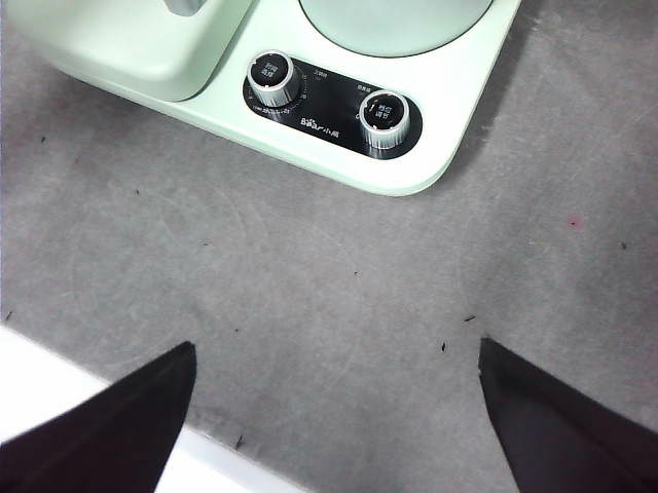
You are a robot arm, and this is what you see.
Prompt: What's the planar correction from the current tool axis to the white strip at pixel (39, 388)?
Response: Left: 23.3 cm / down: 16.4 cm.

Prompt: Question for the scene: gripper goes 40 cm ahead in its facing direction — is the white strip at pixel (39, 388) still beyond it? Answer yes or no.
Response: No.

